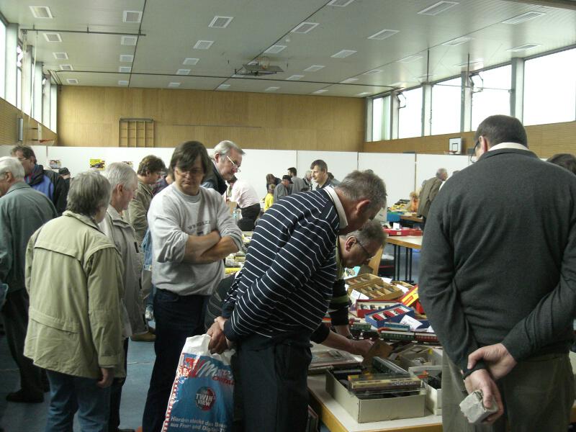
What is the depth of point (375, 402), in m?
2.42
